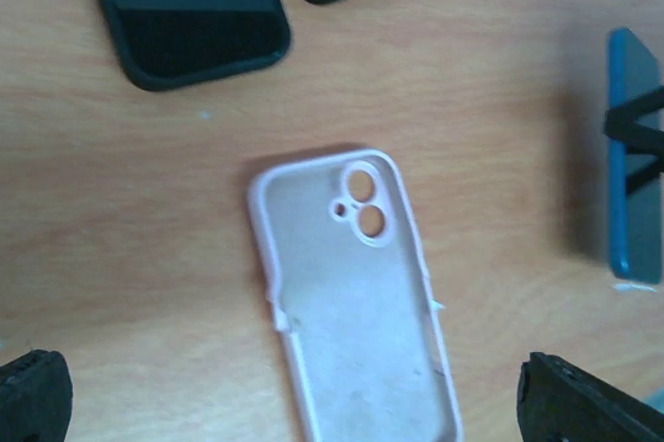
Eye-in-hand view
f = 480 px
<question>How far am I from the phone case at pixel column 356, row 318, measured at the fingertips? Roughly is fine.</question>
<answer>roughly 13cm</answer>
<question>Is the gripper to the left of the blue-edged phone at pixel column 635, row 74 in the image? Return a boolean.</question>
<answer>true</answer>
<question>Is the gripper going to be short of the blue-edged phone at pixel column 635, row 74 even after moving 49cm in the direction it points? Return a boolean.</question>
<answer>false</answer>
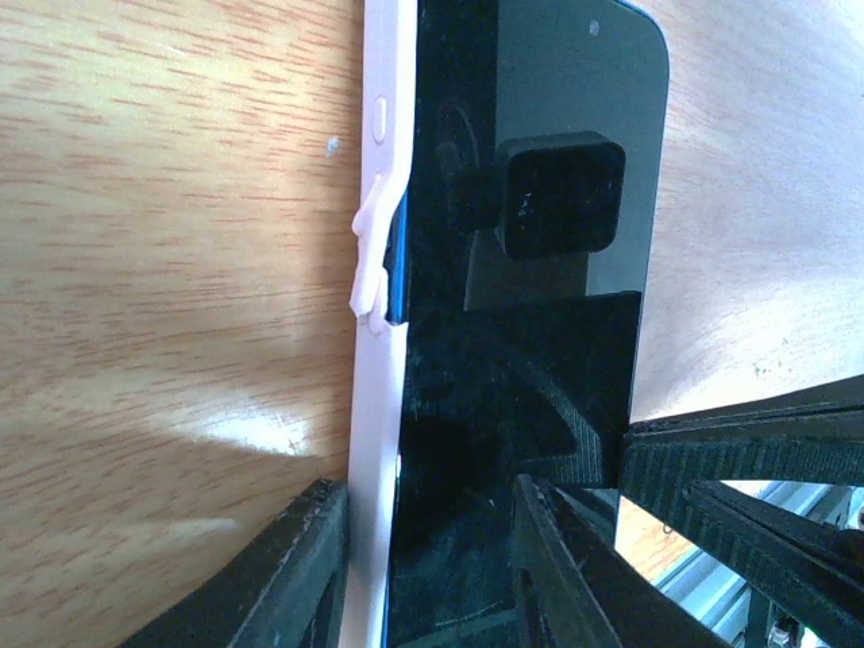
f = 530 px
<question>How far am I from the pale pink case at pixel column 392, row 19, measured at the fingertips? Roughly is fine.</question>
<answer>roughly 8cm</answer>
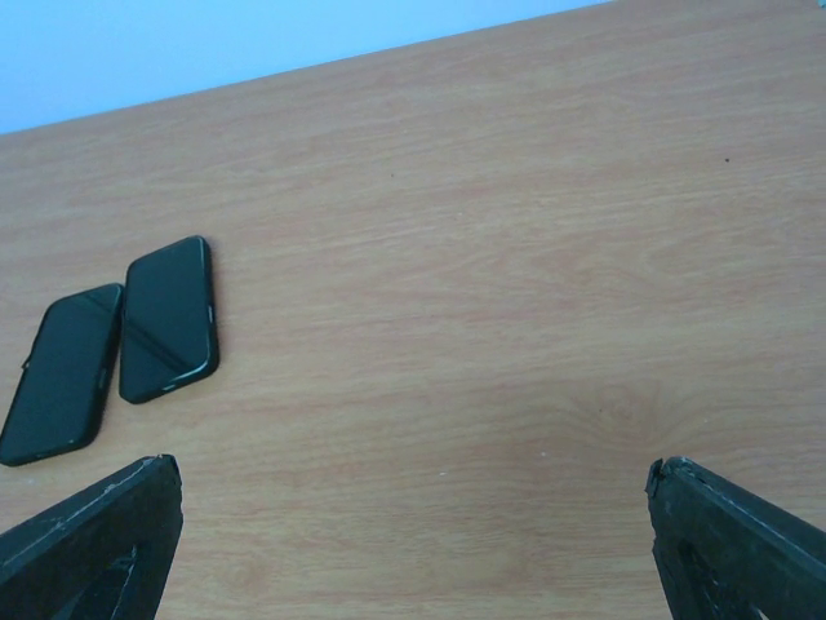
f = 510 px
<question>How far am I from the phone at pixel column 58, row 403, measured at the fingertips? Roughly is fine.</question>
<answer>roughly 38cm</answer>
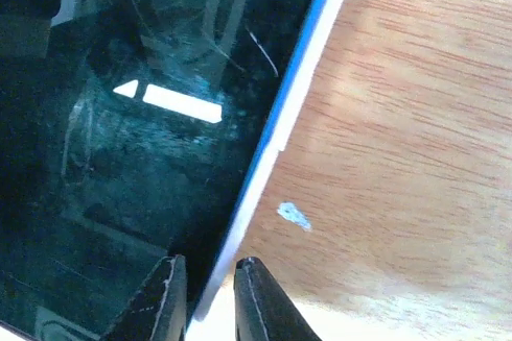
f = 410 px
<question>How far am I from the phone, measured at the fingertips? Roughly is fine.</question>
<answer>roughly 6cm</answer>
